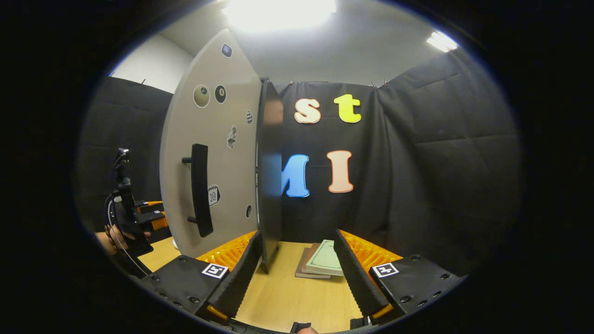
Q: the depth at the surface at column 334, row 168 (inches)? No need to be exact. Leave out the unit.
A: 34
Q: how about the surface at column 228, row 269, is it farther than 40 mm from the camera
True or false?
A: true
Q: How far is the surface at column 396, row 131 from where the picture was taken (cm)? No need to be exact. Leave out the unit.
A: 71
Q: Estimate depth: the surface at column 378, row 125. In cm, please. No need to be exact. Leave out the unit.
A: 83
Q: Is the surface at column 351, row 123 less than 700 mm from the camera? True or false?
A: false
